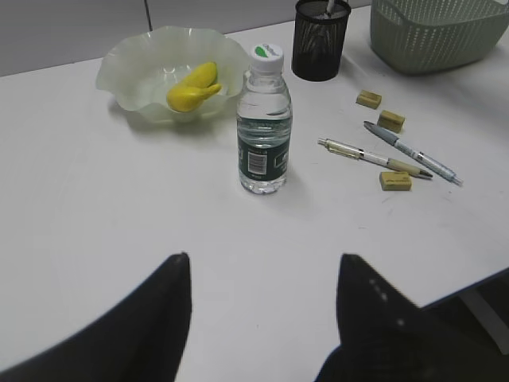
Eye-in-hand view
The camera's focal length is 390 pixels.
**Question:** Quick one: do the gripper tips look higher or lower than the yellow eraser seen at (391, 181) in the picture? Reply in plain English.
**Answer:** In the picture, the gripper tips appear lower than the yellow eraser seen at (391, 181).

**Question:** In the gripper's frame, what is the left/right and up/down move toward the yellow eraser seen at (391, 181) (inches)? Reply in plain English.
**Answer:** Move the gripper 6.2 in to the right and 3.8 in down.

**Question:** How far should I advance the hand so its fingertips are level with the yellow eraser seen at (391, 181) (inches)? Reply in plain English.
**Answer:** Approx. 13.2 in.

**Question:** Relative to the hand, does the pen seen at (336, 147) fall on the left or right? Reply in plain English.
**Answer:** I'd say right.

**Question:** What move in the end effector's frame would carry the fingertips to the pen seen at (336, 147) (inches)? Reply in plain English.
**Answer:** The fingertips will meet the pen seen at (336, 147) after a gripper-frame move of 4.0 in to the right, 2.9 in down and 15.5 in forward.

